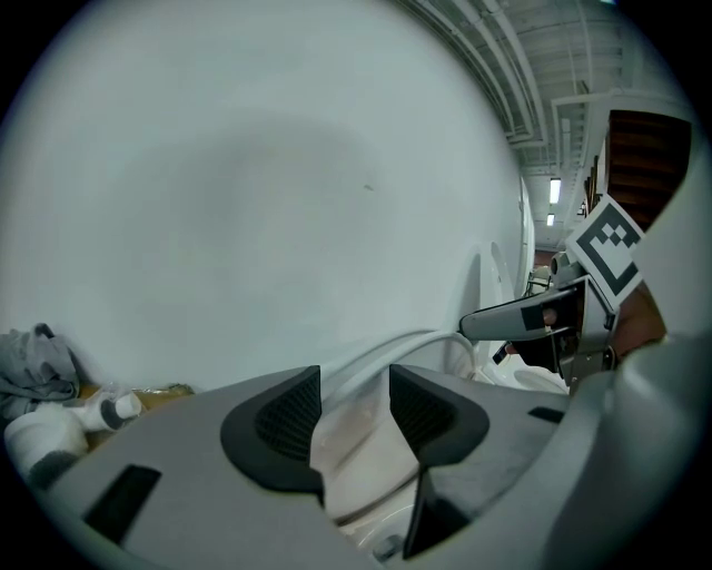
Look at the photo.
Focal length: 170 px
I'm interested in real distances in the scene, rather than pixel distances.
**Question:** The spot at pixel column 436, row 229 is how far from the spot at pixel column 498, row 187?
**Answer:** I'd say 1055 millimeters.

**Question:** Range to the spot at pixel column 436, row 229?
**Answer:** 513 millimeters.

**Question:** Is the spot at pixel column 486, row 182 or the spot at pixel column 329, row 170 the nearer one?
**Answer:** That would be the spot at pixel column 329, row 170.

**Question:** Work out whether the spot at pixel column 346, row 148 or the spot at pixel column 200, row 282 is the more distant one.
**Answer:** It's the spot at pixel column 346, row 148.

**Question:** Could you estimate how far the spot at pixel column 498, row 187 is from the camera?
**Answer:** I'd say 925 millimeters.

